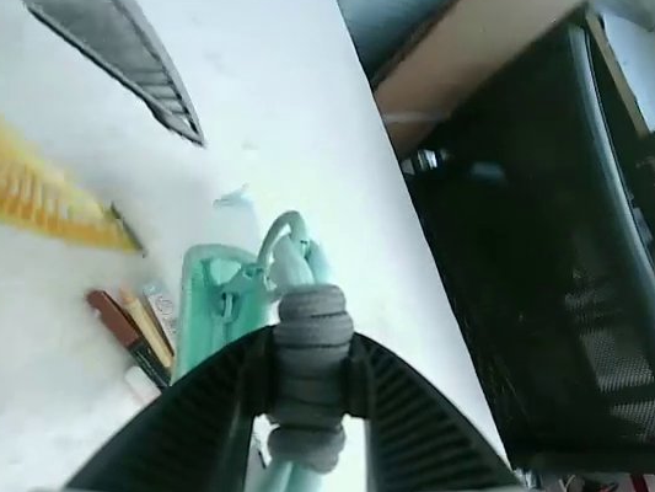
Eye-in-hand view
Measured from the camera, the farther of pixel (266, 148) and pixel (181, 245) is pixel (266, 148).
Pixel (504, 238) is at a depth of 27 in.
The scene depth at pixel (387, 256) is 22 in.
The image puts pixel (650, 37) at a depth of 62 in.
